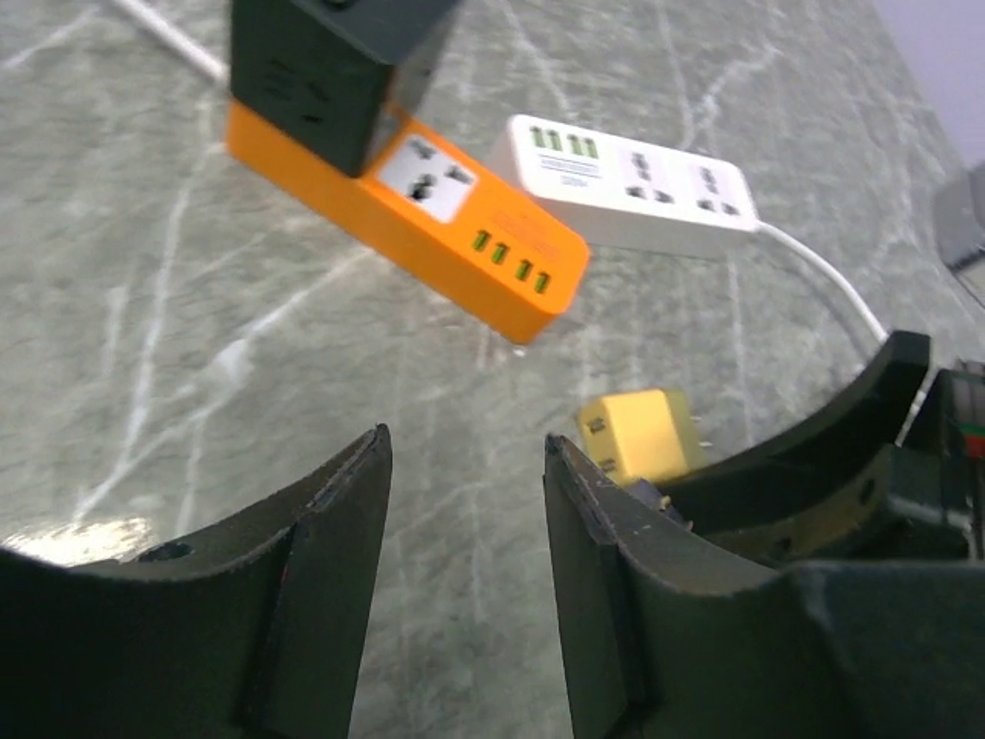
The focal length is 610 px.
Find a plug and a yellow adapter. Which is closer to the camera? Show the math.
Plug: pixel (641, 196), depth ≈ 30.8 cm
Yellow adapter: pixel (425, 203), depth ≈ 24.5 cm
Depths: 24.5 < 30.8
Answer: yellow adapter
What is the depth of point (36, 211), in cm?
20.9
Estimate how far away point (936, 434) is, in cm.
15.5
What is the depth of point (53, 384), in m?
0.192
